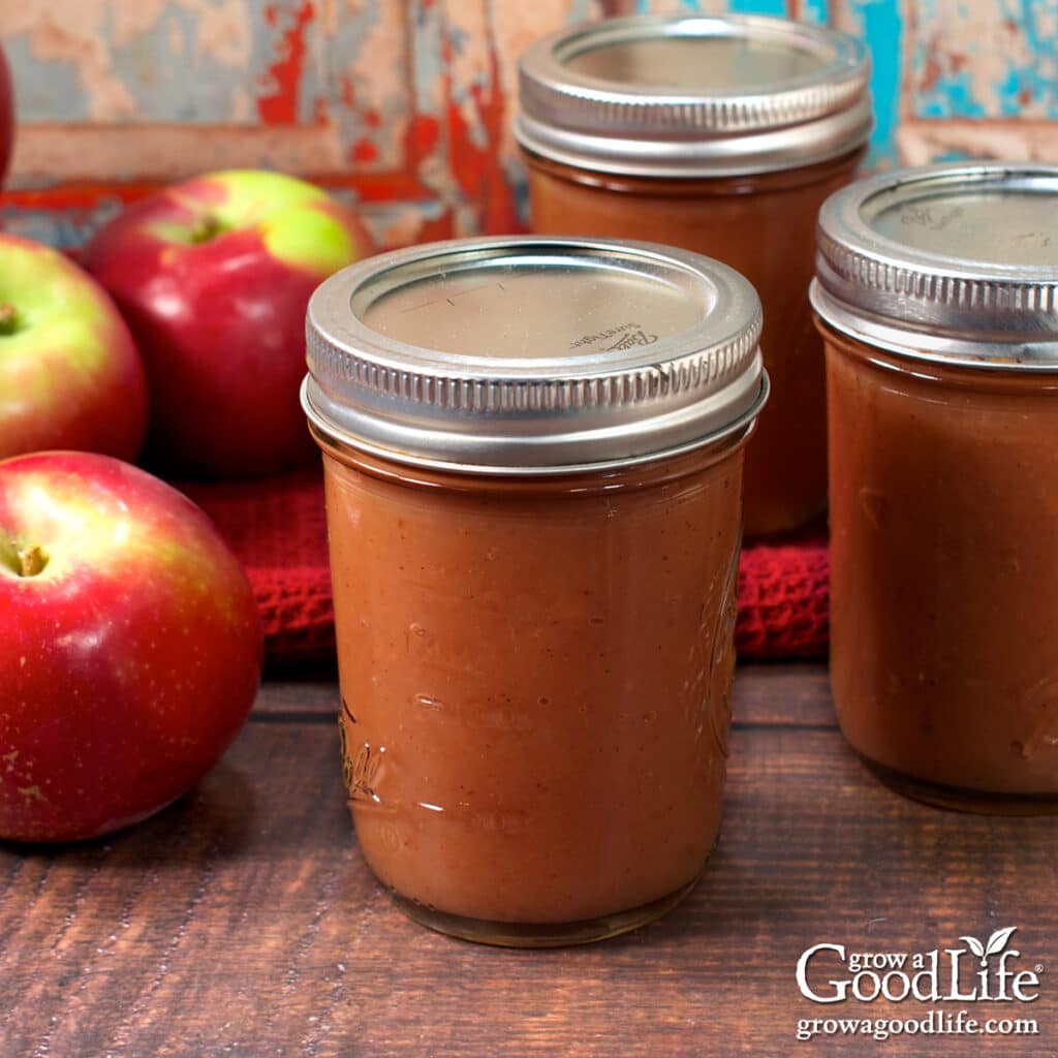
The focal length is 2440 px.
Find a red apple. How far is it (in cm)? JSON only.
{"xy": [225, 312], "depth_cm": 51.4}
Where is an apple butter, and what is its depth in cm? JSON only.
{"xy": [535, 570], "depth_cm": 37.1}
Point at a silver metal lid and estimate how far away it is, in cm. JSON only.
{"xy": [533, 353], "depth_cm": 37.8}
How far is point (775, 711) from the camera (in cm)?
46.6
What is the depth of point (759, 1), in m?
0.560
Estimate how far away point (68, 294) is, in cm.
49.3
